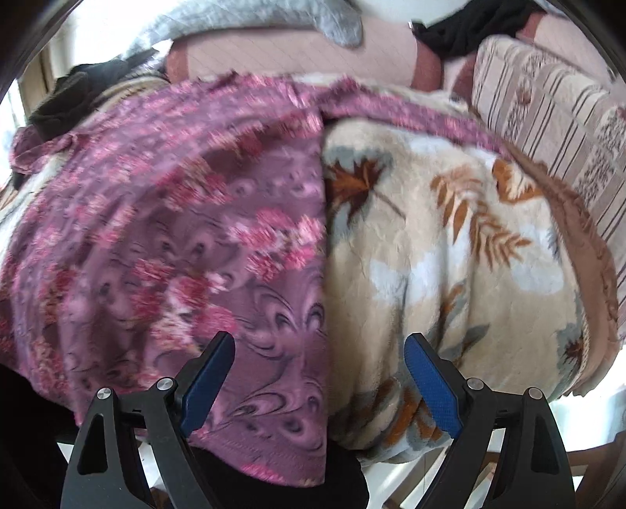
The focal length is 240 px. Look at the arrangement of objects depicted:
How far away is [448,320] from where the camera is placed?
142mm

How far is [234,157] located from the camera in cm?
18.9

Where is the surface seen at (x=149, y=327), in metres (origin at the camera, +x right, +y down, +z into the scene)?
(-0.103, 0.036, 0.118)

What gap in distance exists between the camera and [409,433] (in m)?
0.122

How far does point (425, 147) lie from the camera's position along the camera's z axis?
25.5 cm

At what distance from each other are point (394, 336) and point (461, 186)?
0.181m

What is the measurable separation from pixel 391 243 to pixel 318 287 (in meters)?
0.068

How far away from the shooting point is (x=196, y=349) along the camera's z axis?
121 millimetres

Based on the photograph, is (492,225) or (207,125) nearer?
(492,225)

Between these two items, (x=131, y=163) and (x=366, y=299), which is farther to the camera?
(x=131, y=163)

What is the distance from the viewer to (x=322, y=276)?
0.461ft

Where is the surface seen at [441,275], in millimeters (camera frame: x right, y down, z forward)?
(88, 5, 153)

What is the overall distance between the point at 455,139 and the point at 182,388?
42.7 cm

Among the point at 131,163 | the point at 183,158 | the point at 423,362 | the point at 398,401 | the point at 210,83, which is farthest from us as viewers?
the point at 210,83

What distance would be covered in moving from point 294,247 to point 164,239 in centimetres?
8.9

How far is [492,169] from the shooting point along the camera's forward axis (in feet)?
0.873

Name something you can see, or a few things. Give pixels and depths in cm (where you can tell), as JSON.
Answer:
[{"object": "black cloth", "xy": [469, 27]}, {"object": "garment", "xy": [164, 243], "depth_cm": 13.6}, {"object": "blanket", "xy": [450, 254], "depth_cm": 16.3}, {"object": "striped cushion", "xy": [556, 130]}, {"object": "grey quilt", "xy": [254, 19]}]

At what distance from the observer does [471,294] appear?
0.486ft
